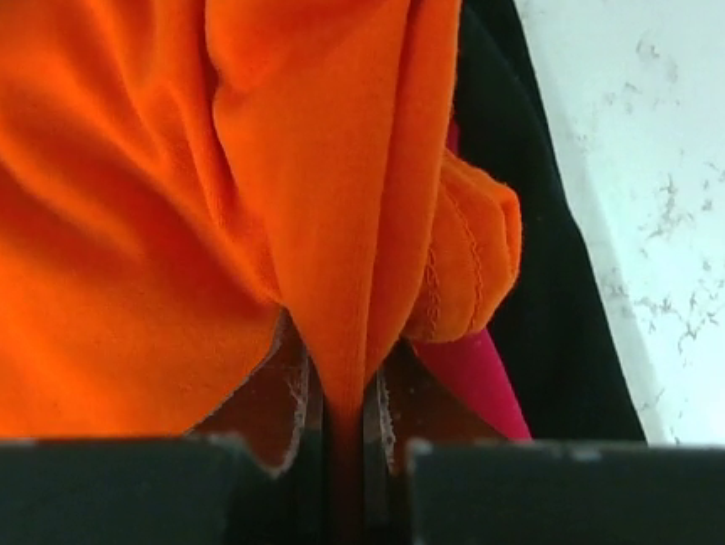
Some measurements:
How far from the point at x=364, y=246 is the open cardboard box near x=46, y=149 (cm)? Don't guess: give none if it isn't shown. none
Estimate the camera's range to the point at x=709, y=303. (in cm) 20.8
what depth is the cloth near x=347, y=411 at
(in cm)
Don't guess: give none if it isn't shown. 9.0
